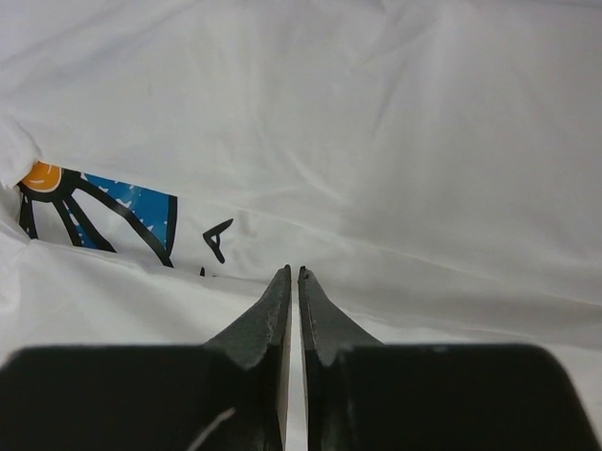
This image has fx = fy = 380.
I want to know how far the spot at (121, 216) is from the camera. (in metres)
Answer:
0.23 m
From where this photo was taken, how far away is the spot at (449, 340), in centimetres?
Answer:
19 cm
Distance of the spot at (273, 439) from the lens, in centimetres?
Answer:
7 cm
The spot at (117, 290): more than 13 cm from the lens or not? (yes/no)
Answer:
Yes
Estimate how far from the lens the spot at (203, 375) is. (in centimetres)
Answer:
3 cm
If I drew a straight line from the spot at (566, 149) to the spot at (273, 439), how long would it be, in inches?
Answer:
7 in
